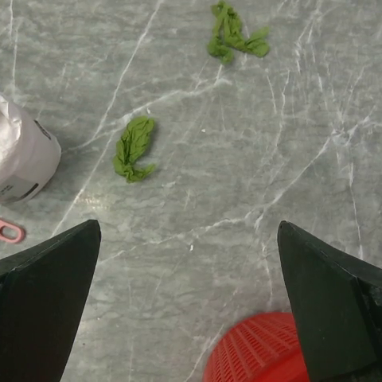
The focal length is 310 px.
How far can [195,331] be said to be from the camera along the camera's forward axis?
37.6cm

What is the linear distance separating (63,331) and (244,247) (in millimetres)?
305

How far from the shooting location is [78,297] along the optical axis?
0.408 feet

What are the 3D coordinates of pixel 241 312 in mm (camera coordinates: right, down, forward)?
(62, 150, 382)

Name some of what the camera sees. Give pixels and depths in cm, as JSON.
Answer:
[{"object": "scrap", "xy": [134, 148], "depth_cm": 39.1}]

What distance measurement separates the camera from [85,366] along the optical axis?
364 mm

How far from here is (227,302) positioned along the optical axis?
384 millimetres

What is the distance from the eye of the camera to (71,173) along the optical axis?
39.7cm

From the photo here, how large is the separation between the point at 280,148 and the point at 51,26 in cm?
35.3

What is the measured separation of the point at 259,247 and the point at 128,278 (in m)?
0.168

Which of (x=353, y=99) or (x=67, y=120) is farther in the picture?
(x=353, y=99)

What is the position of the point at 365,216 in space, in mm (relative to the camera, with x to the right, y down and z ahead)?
(233, 33, 409)

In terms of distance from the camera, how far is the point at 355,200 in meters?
0.412

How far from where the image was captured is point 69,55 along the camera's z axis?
1.378 ft

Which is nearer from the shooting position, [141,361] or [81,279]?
[81,279]

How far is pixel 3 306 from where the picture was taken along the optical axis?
3.12 inches

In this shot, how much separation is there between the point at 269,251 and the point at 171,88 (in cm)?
25.0
